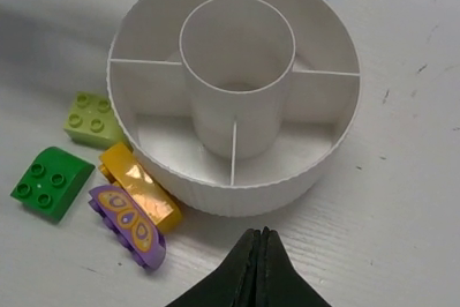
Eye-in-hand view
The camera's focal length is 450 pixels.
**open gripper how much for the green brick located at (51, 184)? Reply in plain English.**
That'd be about 3.6 centimeters.

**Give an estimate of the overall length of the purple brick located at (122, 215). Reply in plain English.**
6.4 centimeters.

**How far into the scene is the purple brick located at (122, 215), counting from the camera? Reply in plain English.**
Estimated at 29.4 centimeters.

